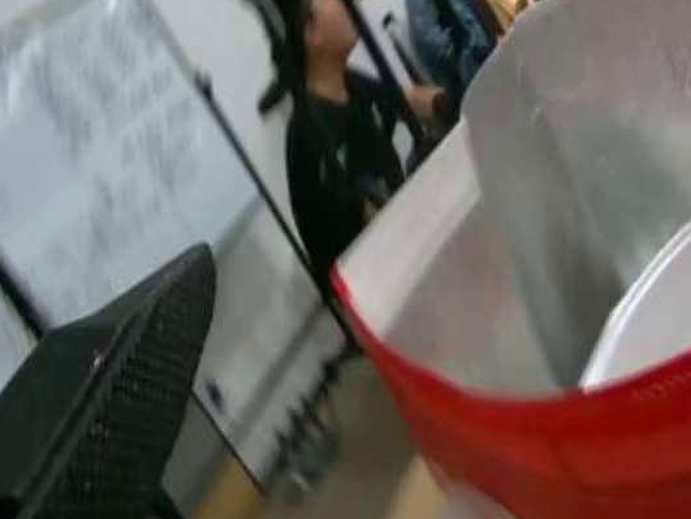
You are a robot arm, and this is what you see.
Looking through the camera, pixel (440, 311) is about 37 cm away.
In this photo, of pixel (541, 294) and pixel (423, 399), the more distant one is pixel (541, 294).
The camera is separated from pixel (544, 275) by 40 cm.
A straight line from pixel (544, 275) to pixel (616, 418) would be 22 cm long.
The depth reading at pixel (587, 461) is 21 cm.
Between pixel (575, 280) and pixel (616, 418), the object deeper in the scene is pixel (575, 280).
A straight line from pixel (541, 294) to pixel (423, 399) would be 14 cm long.
